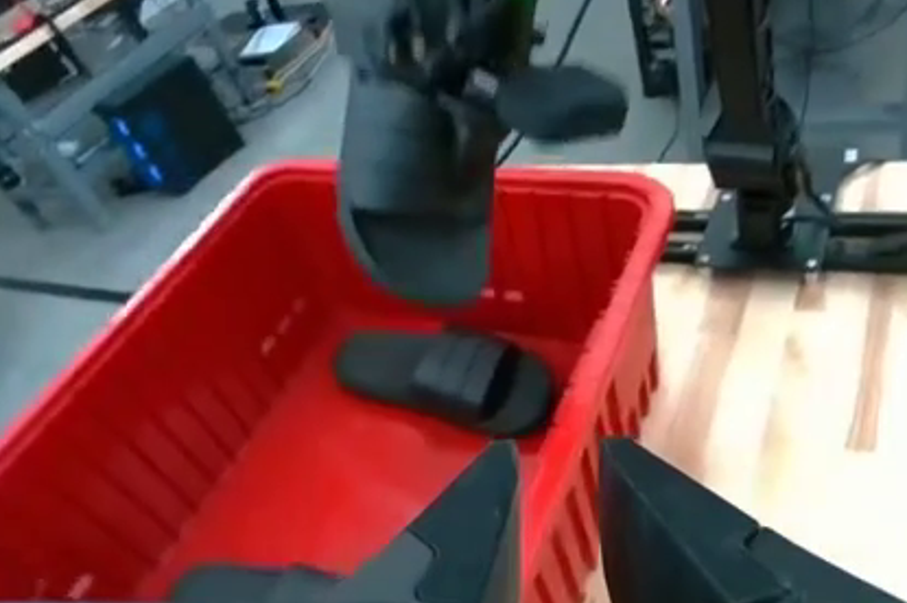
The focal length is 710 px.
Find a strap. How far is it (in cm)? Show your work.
Location: (466, 361)
Edge pixels: (441, 413), (480, 335)
Span in pixels = sqrt((480 - 441)^2 + (413 - 335)^2) = 87 px
Actual span ≈ 8.8 cm
Distance = focal length * actual span / span in pixels = 710 * 8.8 / 87 = 71.8 cm
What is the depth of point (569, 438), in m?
0.43
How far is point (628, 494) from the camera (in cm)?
8.3
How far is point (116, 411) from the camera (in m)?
0.61
